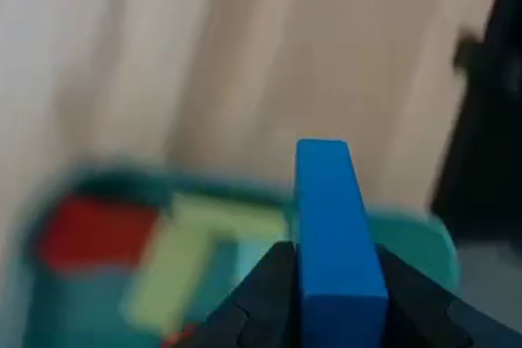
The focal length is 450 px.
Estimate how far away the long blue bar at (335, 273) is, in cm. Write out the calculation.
True size ≈ 1.4 cm
Endpoints: (297, 274), (381, 272)
Size in pixels = √((381 - 297)² + (274 - 272)²) = 84 px
Distance from the camera = focal length · true size / size in pixels = 450 · 1.4 / 84 = 7.5 cm
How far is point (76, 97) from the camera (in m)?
0.233
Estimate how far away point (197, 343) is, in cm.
6.1
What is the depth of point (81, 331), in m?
0.249
